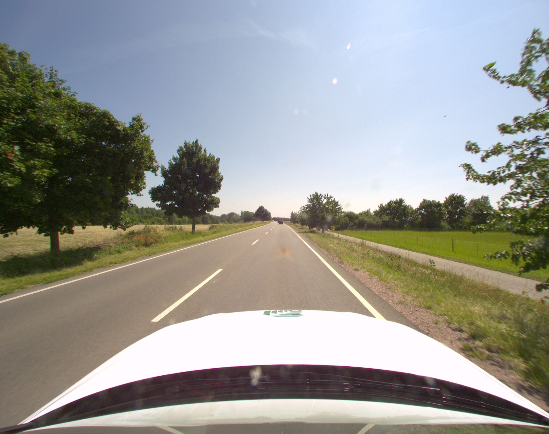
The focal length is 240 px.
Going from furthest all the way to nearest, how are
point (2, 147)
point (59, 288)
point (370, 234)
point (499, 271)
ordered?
point (370, 234) → point (499, 271) → point (2, 147) → point (59, 288)

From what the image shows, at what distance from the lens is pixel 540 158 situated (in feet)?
12.4

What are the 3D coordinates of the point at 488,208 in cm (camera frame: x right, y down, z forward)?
(443, -17, 485)

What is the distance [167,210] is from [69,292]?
18429 mm

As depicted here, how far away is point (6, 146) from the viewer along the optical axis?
6.75 metres

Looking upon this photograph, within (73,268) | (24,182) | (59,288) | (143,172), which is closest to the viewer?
(59,288)

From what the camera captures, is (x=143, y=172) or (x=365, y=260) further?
(x=143, y=172)

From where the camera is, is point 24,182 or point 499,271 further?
point 499,271

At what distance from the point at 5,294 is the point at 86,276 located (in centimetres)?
164

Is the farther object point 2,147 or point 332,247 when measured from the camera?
point 332,247

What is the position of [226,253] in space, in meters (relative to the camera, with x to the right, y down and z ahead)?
(-2.26, 1.71, 11.40)

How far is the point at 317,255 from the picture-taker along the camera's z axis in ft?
33.0

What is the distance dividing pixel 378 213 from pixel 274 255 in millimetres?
53710

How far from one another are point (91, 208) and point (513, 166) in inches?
448

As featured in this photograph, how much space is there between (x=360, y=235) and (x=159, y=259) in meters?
36.3

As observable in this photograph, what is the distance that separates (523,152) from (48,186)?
12977 millimetres

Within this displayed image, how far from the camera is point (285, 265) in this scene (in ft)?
26.5

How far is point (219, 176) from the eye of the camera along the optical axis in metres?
24.6

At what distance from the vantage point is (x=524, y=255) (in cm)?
367

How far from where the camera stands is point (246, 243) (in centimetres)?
1584

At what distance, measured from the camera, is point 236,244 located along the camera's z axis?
52.3 ft

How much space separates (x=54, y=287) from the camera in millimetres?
5834

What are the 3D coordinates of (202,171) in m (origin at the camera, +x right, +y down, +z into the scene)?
(-7.01, -4.34, 23.55)
